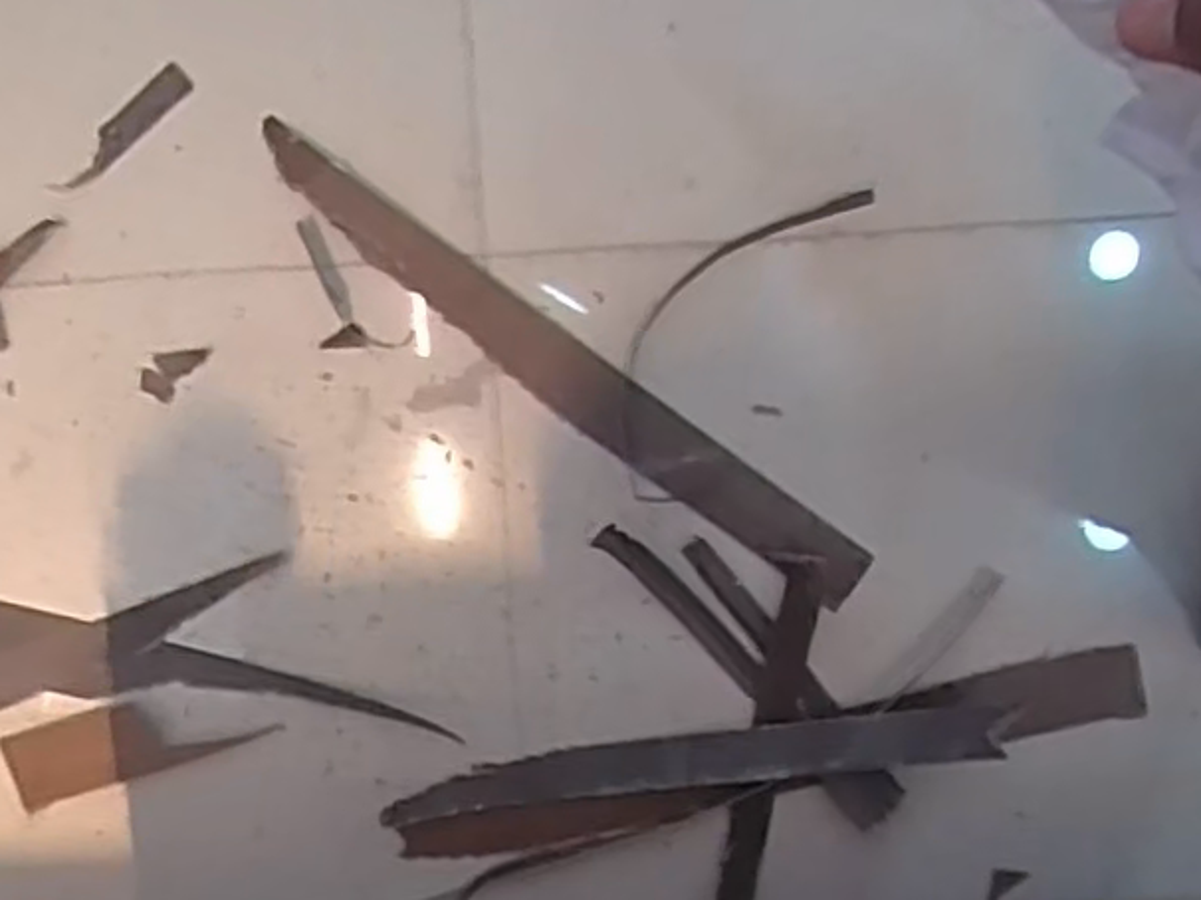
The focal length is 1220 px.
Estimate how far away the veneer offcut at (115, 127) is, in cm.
67.0
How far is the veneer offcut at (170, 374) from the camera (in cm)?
68.9
